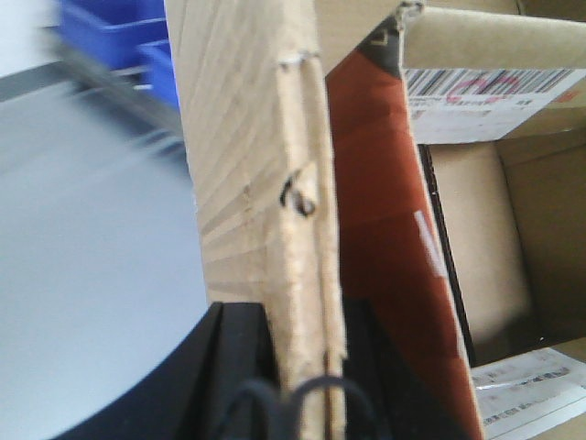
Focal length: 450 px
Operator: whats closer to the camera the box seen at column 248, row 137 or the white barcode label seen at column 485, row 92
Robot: The box.
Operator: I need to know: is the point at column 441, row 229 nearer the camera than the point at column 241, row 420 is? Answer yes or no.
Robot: No.
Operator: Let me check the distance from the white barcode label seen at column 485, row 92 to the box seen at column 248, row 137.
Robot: 15.9 cm.
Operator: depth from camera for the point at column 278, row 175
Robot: 8.9 cm.
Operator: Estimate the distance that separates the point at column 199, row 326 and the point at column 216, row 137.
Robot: 7.3 cm.
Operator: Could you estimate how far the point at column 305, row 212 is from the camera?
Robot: 8.3 cm.
